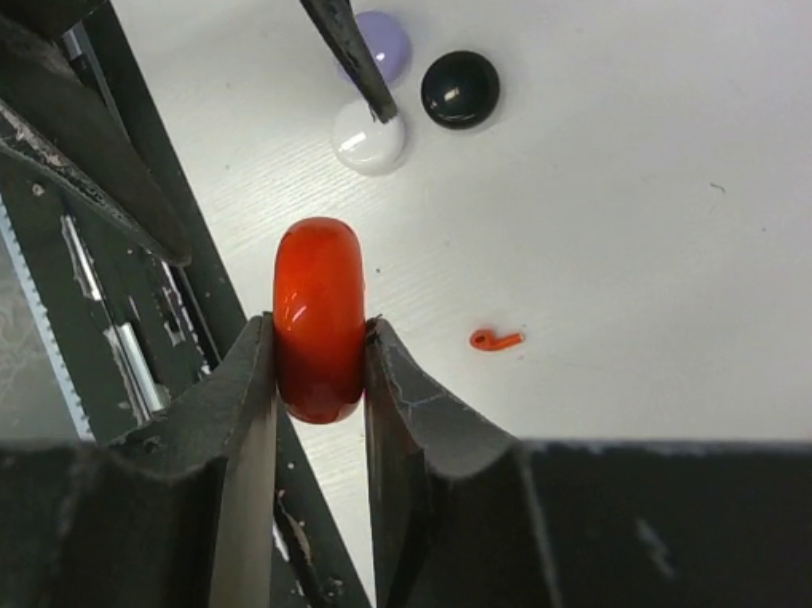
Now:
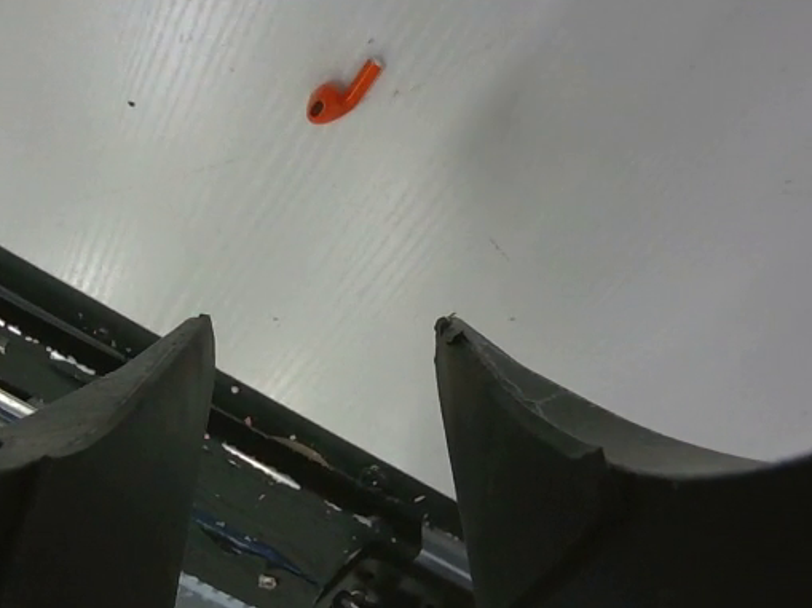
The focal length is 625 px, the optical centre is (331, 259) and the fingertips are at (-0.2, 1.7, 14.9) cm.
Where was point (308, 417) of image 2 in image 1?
[332, 511]
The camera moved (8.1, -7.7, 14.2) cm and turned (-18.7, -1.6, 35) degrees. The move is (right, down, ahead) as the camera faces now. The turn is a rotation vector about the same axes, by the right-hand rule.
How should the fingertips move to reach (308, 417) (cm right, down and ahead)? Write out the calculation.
In image 1: (332, 511)
Lens distortion: small
With the camera's turn undone = (332, 511) rotated by (18.7, 1.6, -35) degrees = (425, 259)
Disparity in y = 259 - 417 = -158 px
Pixels from centre = 259 - 259 = 0 px
Depth = (focal length * move down - pixels from centre * move ahead) / disparity = (625 * (-7.7) - 0 * 14.2) / (-158) = (-4812.5 - 0) / (-158) = -4812.5 / (-158) = 30.5 cm
Right of the camera = (x - centre x) * depth / focal length = (308 - 331) * 30.5 / 625 = -1.1 cm
Down from the camera = (y - centre y) * depth / focal length = (417 - 259) * 30.5 / 625 = 7.7 cm
From the fingertips = (right, down, depth) - fingertips = (-1.1, 7.7, 30.5) - (-0.2, 1.7, 14.9) = (-0.9, 6.0, 15.6) cm
Would closing now pinch that exact spot? no
